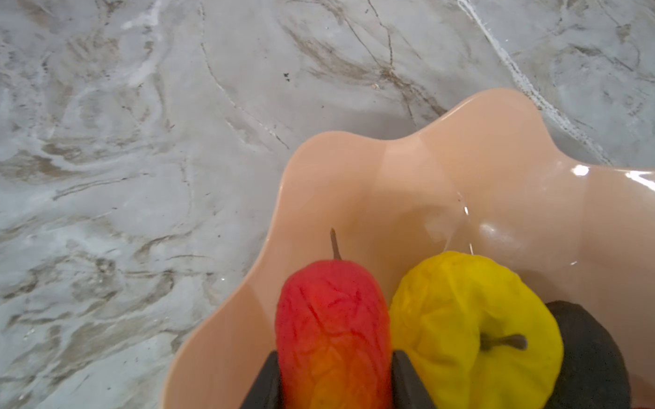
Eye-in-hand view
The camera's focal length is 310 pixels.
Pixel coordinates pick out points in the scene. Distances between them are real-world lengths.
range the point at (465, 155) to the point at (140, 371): 19.9 centimetres
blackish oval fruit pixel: (590, 377)
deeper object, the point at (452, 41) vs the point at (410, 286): The point at (452, 41)
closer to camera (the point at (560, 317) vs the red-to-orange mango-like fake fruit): The red-to-orange mango-like fake fruit
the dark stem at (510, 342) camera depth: 11.1 centimetres
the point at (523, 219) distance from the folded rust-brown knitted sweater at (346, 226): Not in the image
